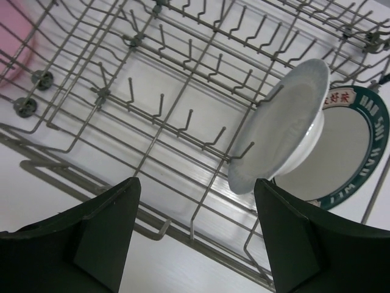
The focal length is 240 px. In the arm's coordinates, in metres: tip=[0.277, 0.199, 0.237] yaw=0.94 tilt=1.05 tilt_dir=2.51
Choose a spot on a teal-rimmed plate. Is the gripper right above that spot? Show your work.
Teal-rimmed plate: pixel (356, 155)
Going straight down, the gripper lands at: (195, 191)
Offset right in the picture ≈ 0.168 m
Offset up in the picture ≈ 0.032 m
Picture right, in the arm's axes = (cos(yaw), sin(yaw)) = (cos(0.94), sin(0.94)) = (0.590, 0.808)
Picture up, in the arm's axes = (-sin(yaw), cos(yaw)) = (-0.808, 0.590)
Move = offset right × picture right + offset up × picture up = 0.168 × (0.590, 0.808) + 0.032 × (-0.808, 0.590) = (0.073, 0.155) m
New position = tip + move = (0.277, 0.199) + (0.073, 0.155) = (0.350, 0.354) m
Distance to move = √(0.073² + 0.155²) = 0.171 m
Lined up (within 0.02 m)? 0.171 ≥ 0.02, so no
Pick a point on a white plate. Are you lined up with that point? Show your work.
White plate: pixel (281, 130)
Going straight down, the gripper lands at: (195, 191)
Offset right in the picture ≈ 0.097 m
Offset up in the picture ≈ 0.066 m
Picture right, in the arm's axes = (cos(yaw), sin(yaw)) = (cos(0.94), sin(0.94)) = (0.590, 0.808)
Picture up, in the arm's axes = (-sin(yaw), cos(yaw)) = (-0.808, 0.590)
Move = offset right × picture right + offset up × picture up = 0.097 × (0.590, 0.808) + 0.066 × (-0.808, 0.590) = (0.004, 0.117) m
New position = tip + move = (0.277, 0.199) + (0.004, 0.117) = (0.281, 0.316) m
Distance to move = √(0.004² + 0.117²) = 0.117 m
Lined up (within 0.02 m)? 0.117 ≥ 0.02, so no
